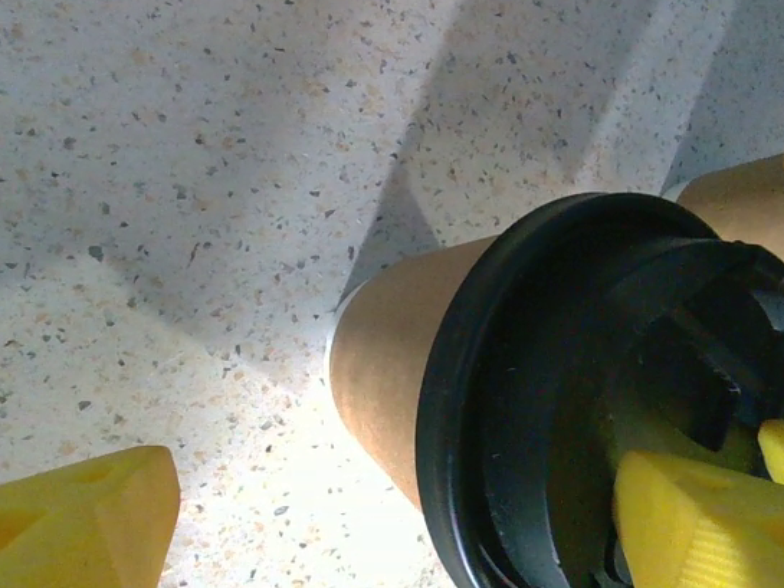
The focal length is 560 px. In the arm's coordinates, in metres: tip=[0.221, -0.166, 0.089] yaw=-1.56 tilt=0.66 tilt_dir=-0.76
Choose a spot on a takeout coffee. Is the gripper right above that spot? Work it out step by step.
Takeout coffee: pixel (399, 360)
Spot straight below the gripper: (262, 385)
Error right in the image ≈ 0.013 m
Error up in the image ≈ 0.016 m
Image right, in the arm's axes = (cos(yaw), sin(yaw)) = (cos(-1.56), sin(-1.56)) = (0.011, -1.000)
Image up, in the arm's axes = (-sin(yaw), cos(yaw)) = (1.000, 0.011)
Move = error right × image right + error up × image up = 0.013 × (0.011, -1.000) + 0.016 × (1.000, 0.011) = (0.016, -0.013) m
Target = tip + move = (0.221, -0.166) + (0.016, -0.013) = (0.237, -0.179) m
Length of the move = √(0.016² + (-0.013)²) = 0.021 m
Lined up (within 0.02 m)? 0.021 ≥ 0.02, so no
